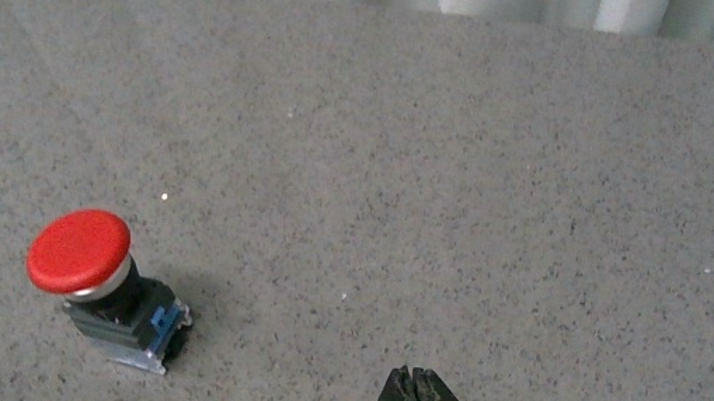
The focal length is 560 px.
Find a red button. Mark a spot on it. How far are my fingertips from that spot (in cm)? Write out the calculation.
Where the fingertips would meet: at (390, 386), depth: about 10.0 cm
Red button: at (80, 250), depth: about 20.8 cm
Ahead = object depth - fingertip depth = 20.8 - 10.0 = 10.8 cm
Right of the fingertips: about -10.8 cm
Down from the fingertips: about -2.6 cm
Total distance = sqrt(ahead^2 + right^2 + down^2) = sqrt(10.8^2 + (-10.8)^2 + (-2.6)^2) = 15.5 cm
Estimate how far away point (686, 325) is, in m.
0.242
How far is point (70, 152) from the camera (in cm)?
35.4
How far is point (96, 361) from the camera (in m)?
0.258
